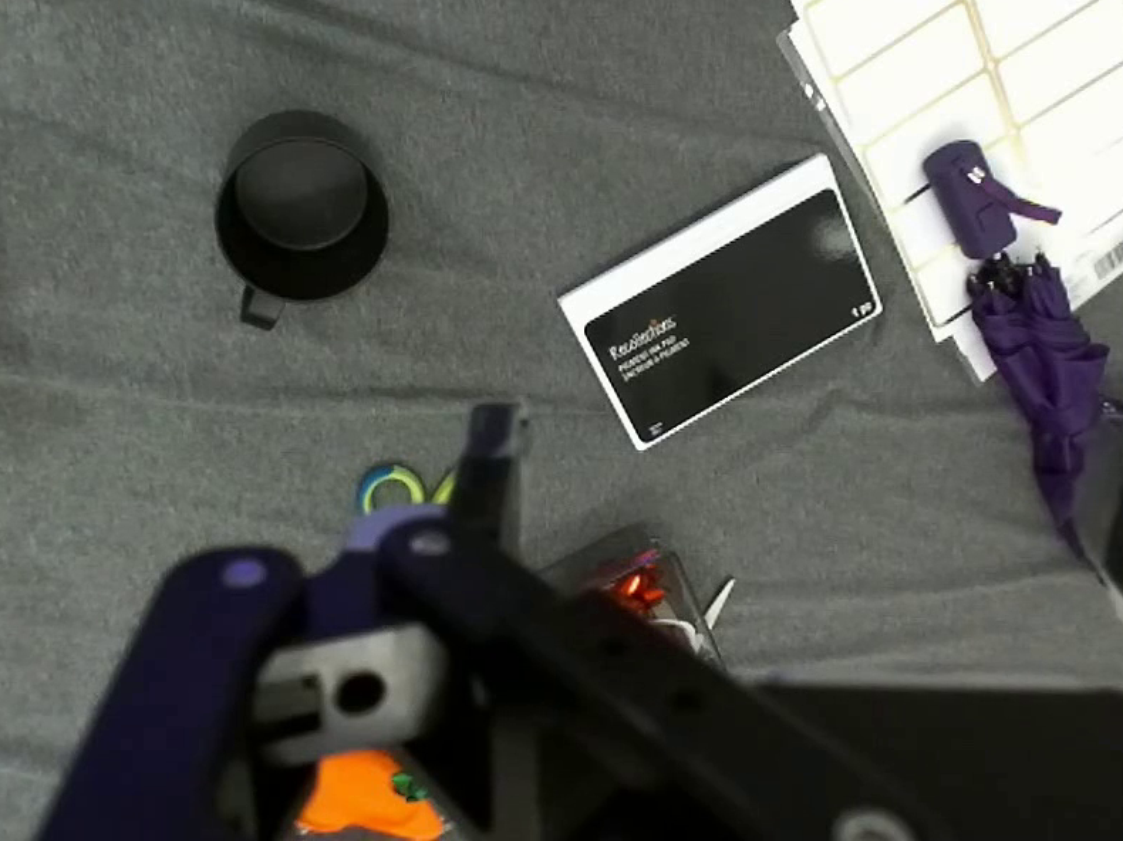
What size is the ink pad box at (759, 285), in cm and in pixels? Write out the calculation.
Physical size ≈ 19.4 cm
Endpoints: (598, 376), (853, 233)
Size in the image = √((853 - 598)² + (376 - 233)²) = 292 px
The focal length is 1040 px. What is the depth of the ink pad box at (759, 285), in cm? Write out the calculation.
Distance = focal length × physical size / size in the image = 1040 × 19.4 / 292 = 69.1 cm
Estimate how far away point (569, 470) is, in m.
0.702
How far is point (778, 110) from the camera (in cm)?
65.2
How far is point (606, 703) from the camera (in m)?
0.083
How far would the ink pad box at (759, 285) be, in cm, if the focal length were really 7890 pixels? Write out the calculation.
Distance = focal length × physical size / size in the image = 7890 × 19.4 / 292 = 524.2 cm
